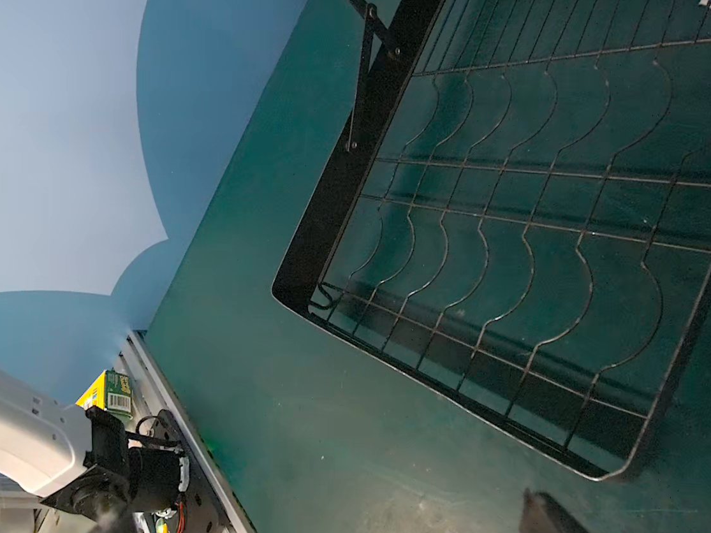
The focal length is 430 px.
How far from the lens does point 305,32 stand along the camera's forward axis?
68.2 centimetres

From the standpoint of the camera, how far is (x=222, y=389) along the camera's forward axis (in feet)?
1.67

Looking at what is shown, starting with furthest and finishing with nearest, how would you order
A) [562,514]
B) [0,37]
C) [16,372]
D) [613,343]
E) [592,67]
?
[16,372] > [0,37] > [592,67] > [613,343] > [562,514]

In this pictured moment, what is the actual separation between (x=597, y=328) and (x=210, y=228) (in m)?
0.55

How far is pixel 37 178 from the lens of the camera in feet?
1.87

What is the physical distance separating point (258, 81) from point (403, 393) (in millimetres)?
580

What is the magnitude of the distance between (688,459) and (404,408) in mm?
174

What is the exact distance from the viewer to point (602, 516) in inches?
9.87

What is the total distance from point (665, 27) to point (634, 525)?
0.993 feet

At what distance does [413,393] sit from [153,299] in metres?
0.55

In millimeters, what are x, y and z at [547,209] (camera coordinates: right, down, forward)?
(137, -39, 327)

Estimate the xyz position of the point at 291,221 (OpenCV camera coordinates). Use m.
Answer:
(-0.083, -0.054, 0.535)

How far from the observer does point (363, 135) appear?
420mm

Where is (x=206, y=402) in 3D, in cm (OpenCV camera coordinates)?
(-18.8, 16.0, 51.8)

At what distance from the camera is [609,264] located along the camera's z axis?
0.29 meters

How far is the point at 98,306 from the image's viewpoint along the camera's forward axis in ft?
2.20

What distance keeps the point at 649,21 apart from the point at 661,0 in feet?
0.05

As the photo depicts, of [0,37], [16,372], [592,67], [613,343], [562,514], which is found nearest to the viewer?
[562,514]

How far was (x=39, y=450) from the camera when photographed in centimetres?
31.1

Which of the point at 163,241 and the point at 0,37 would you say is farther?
the point at 163,241

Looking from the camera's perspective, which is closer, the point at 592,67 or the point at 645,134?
the point at 645,134

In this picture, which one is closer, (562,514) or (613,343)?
(562,514)

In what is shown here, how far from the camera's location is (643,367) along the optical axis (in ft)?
0.86
